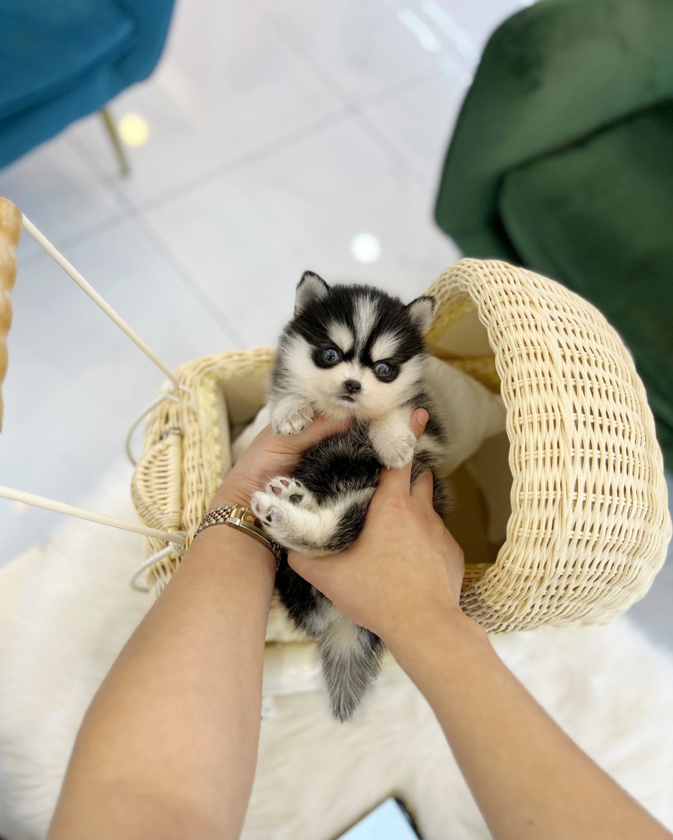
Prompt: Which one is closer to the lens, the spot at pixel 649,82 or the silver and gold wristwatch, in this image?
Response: The silver and gold wristwatch.

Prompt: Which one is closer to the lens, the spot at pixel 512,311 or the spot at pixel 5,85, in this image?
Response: The spot at pixel 512,311.

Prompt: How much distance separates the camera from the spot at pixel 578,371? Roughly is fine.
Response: About 52 cm.

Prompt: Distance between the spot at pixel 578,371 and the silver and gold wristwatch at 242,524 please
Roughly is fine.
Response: About 27 cm.

